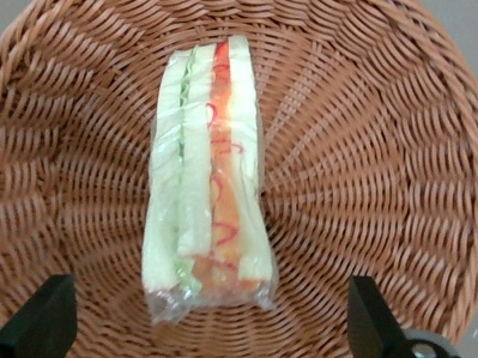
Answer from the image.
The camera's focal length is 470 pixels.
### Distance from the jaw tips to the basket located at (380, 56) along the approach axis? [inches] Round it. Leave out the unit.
4

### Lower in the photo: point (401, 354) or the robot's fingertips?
point (401, 354)

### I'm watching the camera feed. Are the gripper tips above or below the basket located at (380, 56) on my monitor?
below

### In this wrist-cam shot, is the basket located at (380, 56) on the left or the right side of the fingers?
right

